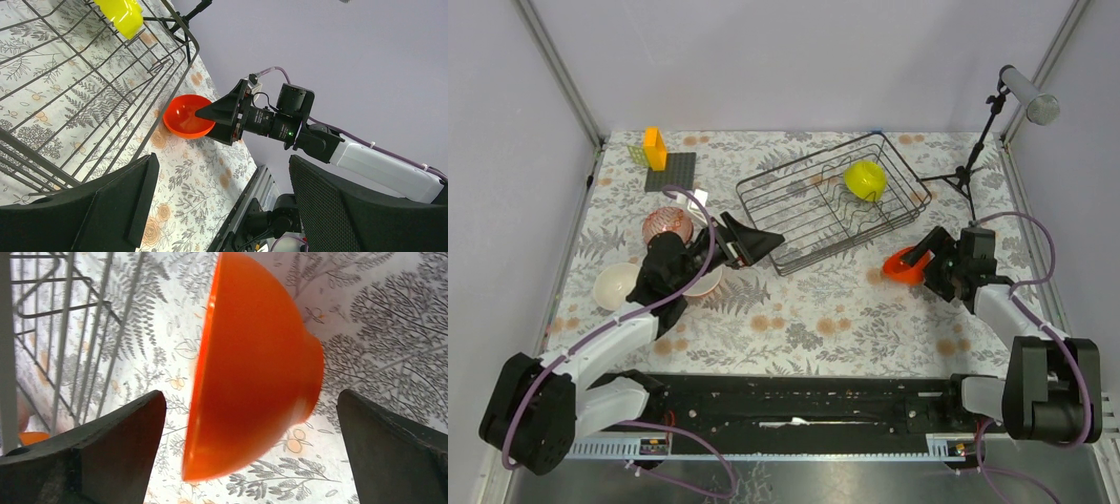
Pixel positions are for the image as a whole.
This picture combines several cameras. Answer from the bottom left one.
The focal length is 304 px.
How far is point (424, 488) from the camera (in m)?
0.07
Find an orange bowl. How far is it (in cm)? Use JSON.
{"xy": [261, 341], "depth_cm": 11.0}
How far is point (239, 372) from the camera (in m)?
0.10
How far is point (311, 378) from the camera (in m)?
0.13
